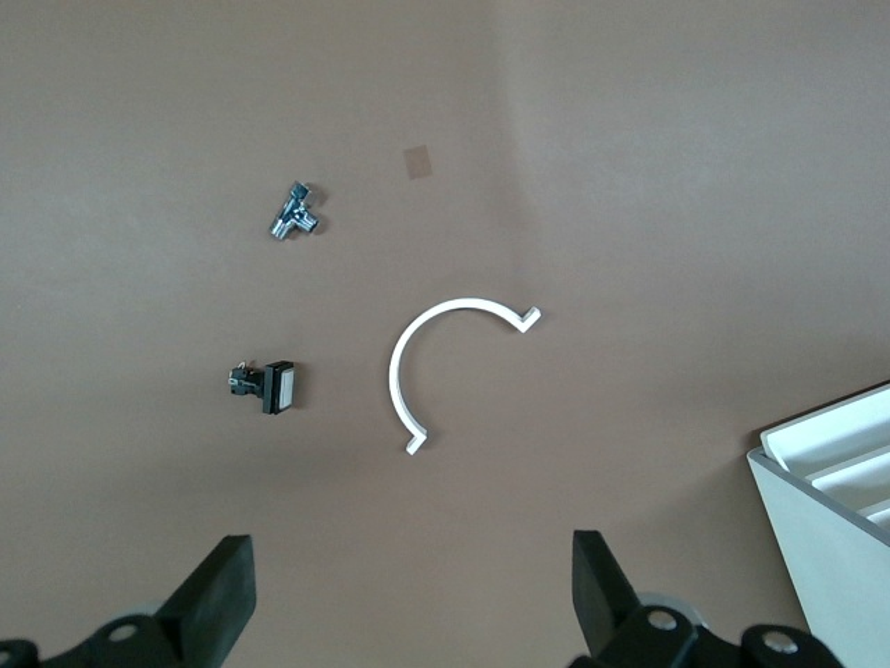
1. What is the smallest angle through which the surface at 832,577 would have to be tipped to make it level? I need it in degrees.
89
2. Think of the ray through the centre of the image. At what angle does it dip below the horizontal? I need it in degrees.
82
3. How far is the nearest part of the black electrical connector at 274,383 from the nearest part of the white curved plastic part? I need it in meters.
0.099
